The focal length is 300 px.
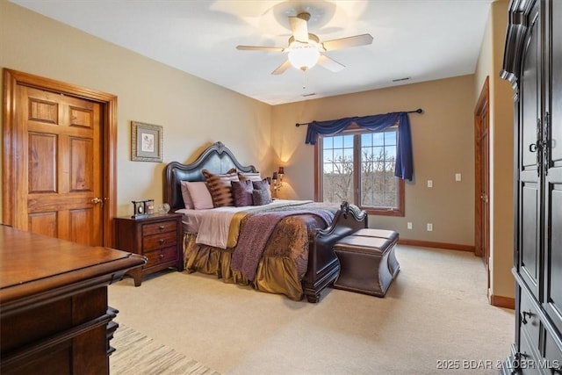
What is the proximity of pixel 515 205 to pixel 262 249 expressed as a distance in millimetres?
2106

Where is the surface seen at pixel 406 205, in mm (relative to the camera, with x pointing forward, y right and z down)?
(5078, 2139, 300)

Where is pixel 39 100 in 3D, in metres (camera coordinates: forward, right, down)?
(2.94, -2.39, -0.86)

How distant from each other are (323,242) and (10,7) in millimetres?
3611

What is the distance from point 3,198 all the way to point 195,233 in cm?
182

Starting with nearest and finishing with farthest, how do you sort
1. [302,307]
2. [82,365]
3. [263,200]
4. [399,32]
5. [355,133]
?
[82,365] < [302,307] < [399,32] < [263,200] < [355,133]

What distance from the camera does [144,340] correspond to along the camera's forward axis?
2.11 m

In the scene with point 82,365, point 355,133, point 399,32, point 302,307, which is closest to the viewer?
point 82,365

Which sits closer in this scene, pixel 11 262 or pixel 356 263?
pixel 11 262

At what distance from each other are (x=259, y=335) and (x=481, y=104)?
3707mm

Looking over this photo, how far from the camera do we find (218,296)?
290 cm

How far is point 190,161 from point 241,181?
0.87 metres

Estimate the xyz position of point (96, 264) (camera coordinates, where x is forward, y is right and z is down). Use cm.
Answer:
(74, -46, 19)

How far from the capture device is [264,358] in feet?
6.22

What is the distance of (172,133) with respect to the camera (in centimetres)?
424

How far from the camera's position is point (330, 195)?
593 cm

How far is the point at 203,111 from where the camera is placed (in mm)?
4738

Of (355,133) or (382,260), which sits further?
(355,133)

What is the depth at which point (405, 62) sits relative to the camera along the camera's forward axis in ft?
13.4

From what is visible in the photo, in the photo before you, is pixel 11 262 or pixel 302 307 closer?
pixel 11 262

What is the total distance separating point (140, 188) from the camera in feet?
12.5

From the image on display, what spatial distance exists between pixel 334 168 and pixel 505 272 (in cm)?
355

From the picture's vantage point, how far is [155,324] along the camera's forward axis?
2.34 meters
